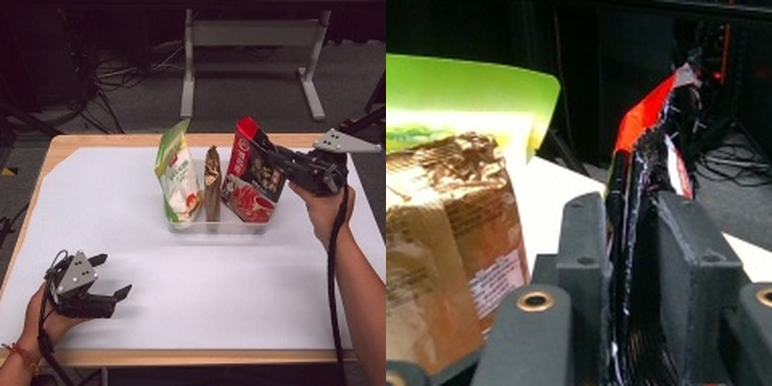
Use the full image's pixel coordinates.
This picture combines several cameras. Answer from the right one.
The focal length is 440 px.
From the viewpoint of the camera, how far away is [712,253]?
7.5 centimetres

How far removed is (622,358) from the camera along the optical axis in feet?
0.299

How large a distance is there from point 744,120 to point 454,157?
1907mm

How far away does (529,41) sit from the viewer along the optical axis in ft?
4.623

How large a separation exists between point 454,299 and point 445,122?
0.120m

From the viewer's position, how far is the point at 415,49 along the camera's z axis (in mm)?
1284

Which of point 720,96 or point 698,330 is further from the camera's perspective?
point 720,96

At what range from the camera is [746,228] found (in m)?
1.504

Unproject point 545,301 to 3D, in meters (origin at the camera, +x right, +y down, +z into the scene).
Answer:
(-0.005, 0.017, 0.070)

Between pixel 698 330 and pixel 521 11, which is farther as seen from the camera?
pixel 521 11

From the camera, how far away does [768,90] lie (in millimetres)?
1630

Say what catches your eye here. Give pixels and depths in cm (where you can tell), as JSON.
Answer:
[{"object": "red packet", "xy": [649, 128]}, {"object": "brown packet", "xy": [425, 238], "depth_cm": 17.9}]

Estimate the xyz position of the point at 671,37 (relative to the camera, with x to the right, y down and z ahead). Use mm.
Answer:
(308, -515, 1461)

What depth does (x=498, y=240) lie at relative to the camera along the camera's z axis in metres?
0.202

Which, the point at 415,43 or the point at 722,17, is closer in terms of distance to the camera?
the point at 722,17

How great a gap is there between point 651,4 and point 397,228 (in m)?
1.070

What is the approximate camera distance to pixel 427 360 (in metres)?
0.199

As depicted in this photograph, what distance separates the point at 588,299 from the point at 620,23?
1.567m
